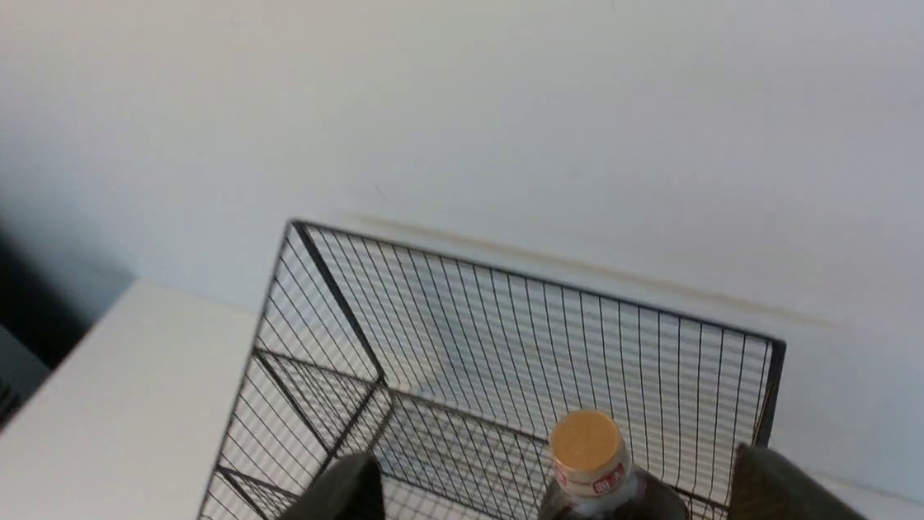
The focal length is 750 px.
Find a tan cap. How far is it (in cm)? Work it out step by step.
Location: (591, 463)
Edge pixels: (578, 410), (599, 494)
Size in the image = √((599 − 578)² + (494 − 410)²) = 87 px
Real size ≈ 4.3 cm
Depth = focal length × real size / size in the image = 750 × 4.3 / 87 = 37.1 cm
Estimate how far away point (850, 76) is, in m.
0.356
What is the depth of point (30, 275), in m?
1.081
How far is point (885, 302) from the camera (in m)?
0.460
